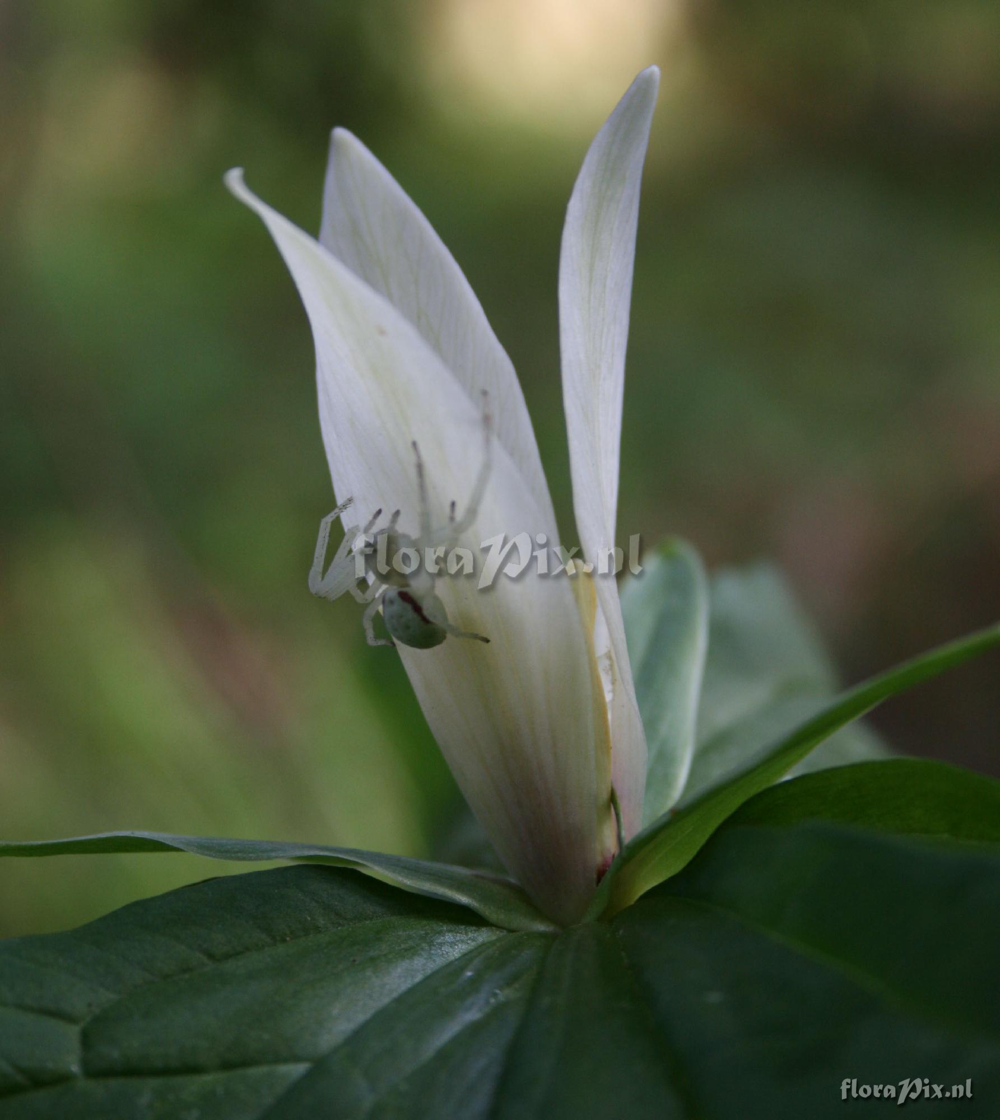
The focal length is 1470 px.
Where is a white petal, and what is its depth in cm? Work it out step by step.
Pixel: (604, 385)
Edges: (627, 833), (632, 83)
Size in pixels = sqrt((632 - 627)^2 + (833 - 83)^2) = 750 px
Actual size ≈ 4.9 cm
Distance from the camera = focal length * actual size / size in pixels = 1470 * 4.9 / 750 = 9.6 cm
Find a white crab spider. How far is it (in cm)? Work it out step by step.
Pixel: (395, 584)
Edges: (366, 636), (489, 416)
Size in pixels = sqrt((489 - 366)^2 + (636 - 416)^2) = 252 px
Actual size ≈ 1.7 cm
Distance from the camera = focal length * actual size / size in pixels = 1470 * 1.7 / 252 = 9.9 cm
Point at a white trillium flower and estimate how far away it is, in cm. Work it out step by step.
Pixel: (428, 390)
Edges: (348, 134), (576, 914)
Size in pixels = sqrt((576 - 348)^2 + (914 - 134)^2) = 813 px
Actual size ≈ 5.3 cm
Distance from the camera = focal length * actual size / size in pixels = 1470 * 5.3 / 813 = 9.6 cm
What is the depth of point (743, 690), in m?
0.144
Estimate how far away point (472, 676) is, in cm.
9.6
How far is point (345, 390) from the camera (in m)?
0.093
